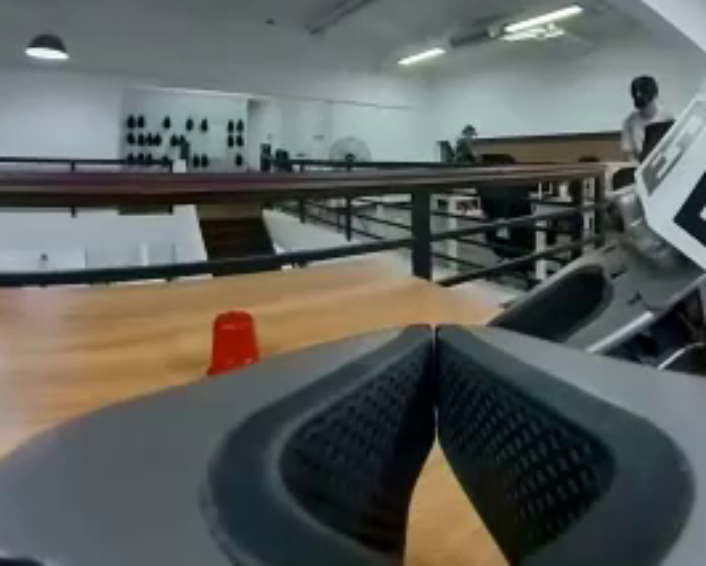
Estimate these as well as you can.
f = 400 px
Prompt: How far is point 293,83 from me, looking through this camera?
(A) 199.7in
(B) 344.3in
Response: (A) 199.7in

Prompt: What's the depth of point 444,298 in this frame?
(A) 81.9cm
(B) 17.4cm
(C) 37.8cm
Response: (A) 81.9cm

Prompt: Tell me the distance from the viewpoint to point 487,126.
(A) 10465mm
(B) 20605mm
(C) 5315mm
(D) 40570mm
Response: (C) 5315mm

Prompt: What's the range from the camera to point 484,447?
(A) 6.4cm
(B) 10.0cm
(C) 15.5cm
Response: (B) 10.0cm

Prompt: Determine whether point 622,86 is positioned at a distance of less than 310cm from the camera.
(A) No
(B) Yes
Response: (A) No

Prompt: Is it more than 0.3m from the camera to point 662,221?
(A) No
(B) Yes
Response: (A) No

